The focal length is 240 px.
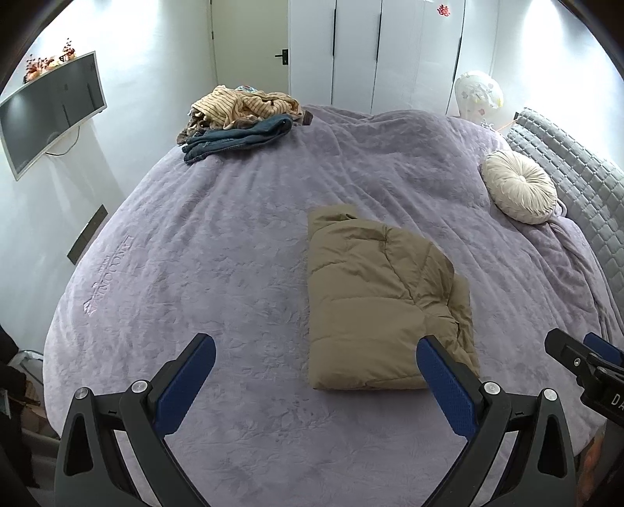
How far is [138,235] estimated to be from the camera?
53.7cm

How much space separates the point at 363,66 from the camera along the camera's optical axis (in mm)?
1536

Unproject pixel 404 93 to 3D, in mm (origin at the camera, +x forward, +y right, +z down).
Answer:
(1692, 836, -1590)

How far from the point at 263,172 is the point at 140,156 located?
143.0 centimetres

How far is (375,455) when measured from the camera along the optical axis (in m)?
0.285

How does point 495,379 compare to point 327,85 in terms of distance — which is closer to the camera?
point 495,379

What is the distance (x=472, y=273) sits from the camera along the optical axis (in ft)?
1.756

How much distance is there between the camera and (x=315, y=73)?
164.5cm

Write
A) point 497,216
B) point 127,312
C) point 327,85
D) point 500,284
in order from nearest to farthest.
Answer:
1. point 127,312
2. point 500,284
3. point 497,216
4. point 327,85

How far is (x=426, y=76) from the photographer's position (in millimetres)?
1482

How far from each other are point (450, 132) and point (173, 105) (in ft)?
6.955

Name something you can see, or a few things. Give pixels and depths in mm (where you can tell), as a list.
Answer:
- purple bed cover (217, 242): 546 mm
- tan puffer jacket (383, 300): 355 mm
- grey quilted headboard (578, 174)
- round cream cushion (518, 186)
- wall monitor (47, 113)

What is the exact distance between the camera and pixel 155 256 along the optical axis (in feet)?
1.652

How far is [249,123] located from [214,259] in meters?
0.675

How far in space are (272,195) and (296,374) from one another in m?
0.494

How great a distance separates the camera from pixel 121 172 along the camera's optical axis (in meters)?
1.200

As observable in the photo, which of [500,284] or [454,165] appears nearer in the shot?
[500,284]

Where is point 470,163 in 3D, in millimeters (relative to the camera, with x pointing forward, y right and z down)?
(742, 623, -404)
